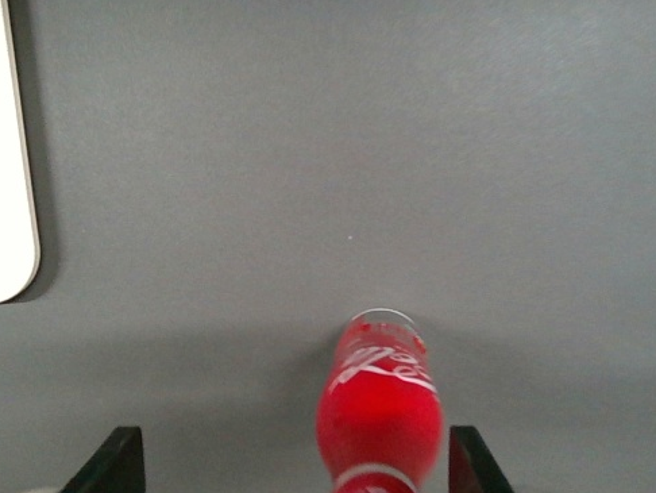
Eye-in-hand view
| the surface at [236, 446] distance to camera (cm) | 32.1 |
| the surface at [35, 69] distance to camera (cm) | 31.0 |
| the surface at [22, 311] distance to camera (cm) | 32.3 |
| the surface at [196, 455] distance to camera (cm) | 32.3 |
